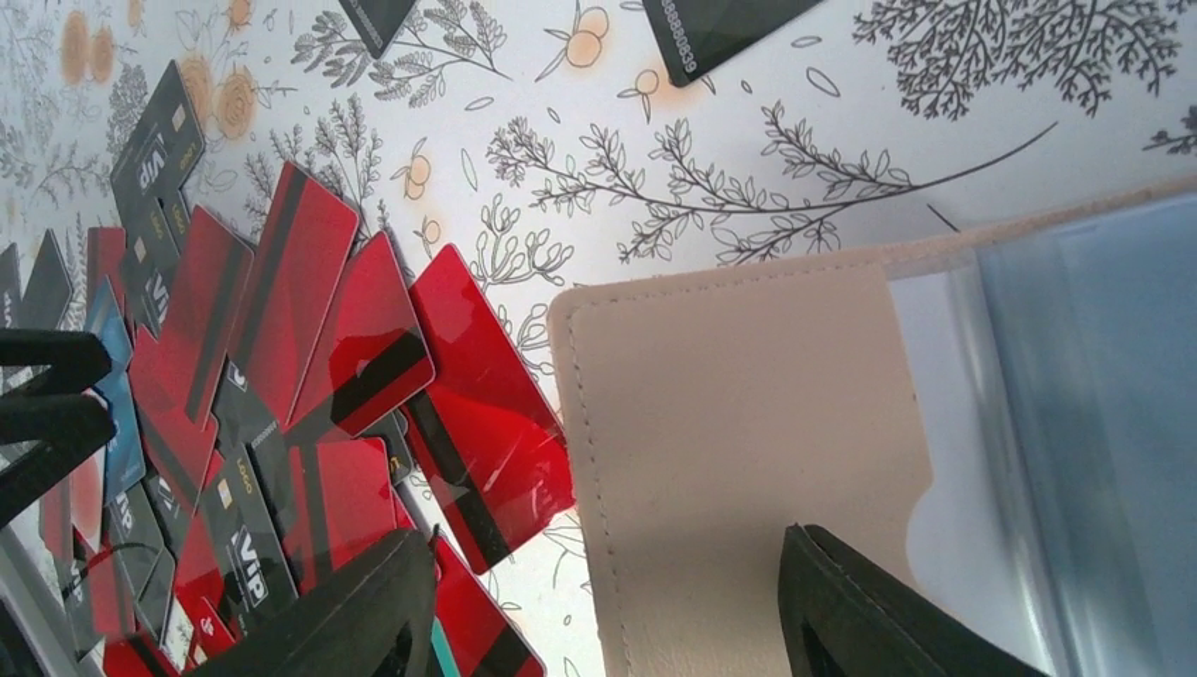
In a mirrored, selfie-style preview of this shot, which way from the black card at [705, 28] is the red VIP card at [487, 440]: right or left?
right
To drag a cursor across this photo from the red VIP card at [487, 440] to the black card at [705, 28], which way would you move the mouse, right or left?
right
